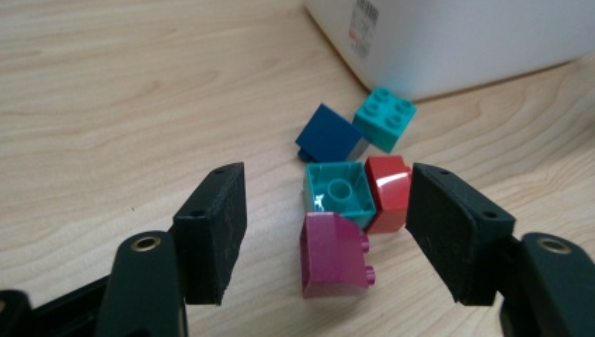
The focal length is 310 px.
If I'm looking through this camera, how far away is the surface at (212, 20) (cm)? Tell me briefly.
Looks like 26.7 centimeters.
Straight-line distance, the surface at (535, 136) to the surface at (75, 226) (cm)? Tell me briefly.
Somewhere around 30.6 centimeters.
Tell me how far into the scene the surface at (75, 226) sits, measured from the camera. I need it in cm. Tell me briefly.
Roughly 15.7 centimeters.
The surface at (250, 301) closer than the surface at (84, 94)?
Yes
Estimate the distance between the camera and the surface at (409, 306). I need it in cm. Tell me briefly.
15.1 centimeters or so.
